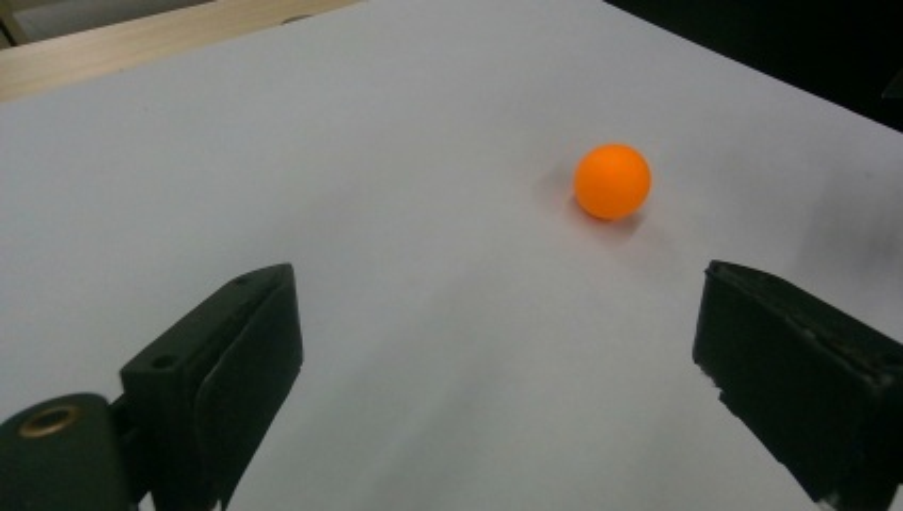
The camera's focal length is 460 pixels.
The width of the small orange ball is 4 cm.
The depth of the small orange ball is 23 cm.
